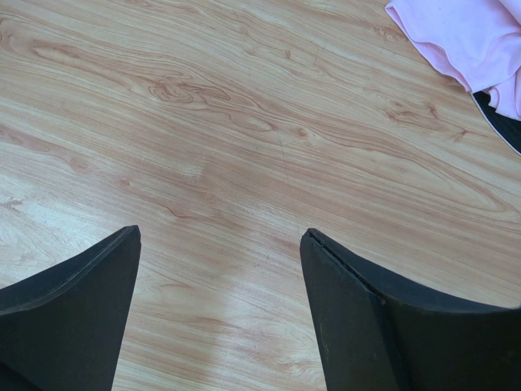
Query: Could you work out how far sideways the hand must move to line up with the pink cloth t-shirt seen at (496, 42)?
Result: right 268 millimetres
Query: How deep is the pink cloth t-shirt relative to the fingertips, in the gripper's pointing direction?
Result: approx. 247 millimetres
